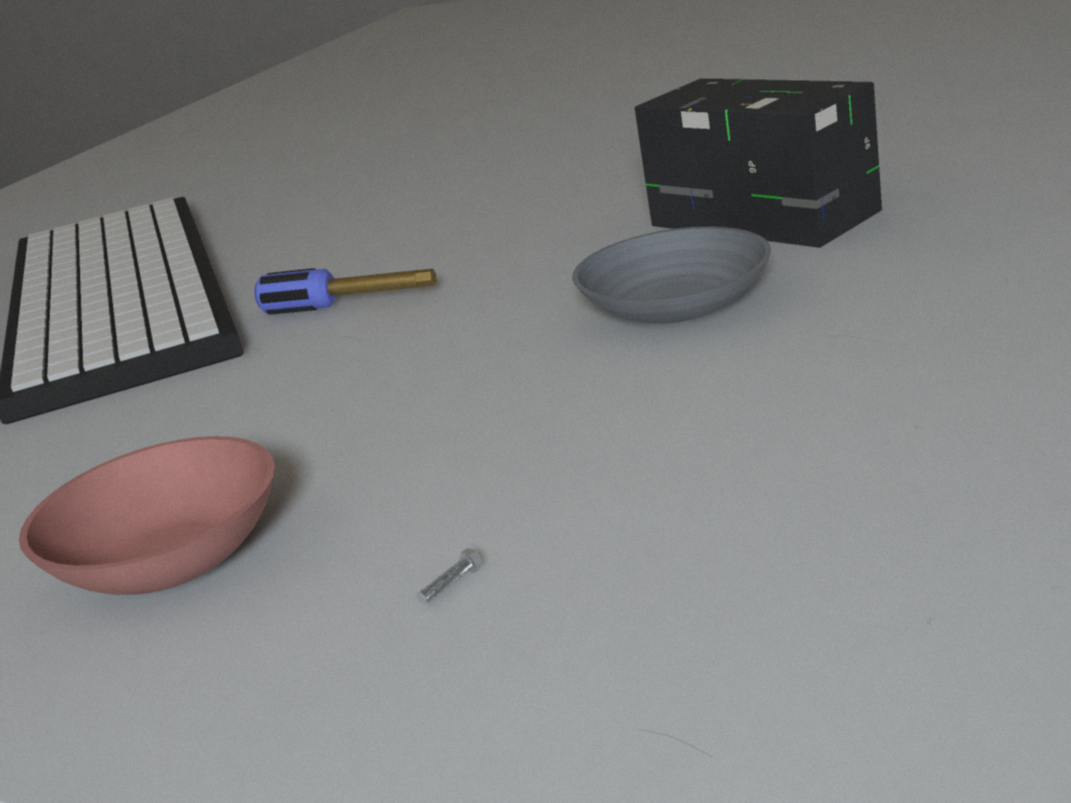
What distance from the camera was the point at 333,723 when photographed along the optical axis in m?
0.39

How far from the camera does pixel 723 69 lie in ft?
3.70

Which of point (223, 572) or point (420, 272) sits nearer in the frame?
point (223, 572)

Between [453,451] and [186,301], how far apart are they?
0.910 feet

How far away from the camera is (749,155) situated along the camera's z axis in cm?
69.4

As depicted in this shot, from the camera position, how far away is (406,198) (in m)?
0.93

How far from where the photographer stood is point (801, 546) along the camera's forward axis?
0.43 metres

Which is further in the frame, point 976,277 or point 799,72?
point 799,72

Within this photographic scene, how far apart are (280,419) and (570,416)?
14.8 centimetres

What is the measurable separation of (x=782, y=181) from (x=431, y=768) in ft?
1.39

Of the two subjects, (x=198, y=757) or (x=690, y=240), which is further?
(x=690, y=240)

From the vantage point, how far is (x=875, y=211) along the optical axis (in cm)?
71.7

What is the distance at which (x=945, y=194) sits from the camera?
72.9 cm

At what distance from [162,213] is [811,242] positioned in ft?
1.66

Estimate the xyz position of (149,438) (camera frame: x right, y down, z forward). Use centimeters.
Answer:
(-18.9, 1.8, 61.9)

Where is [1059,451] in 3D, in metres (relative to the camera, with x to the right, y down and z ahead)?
(0.190, 0.018, 0.459)

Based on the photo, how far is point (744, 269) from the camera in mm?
649
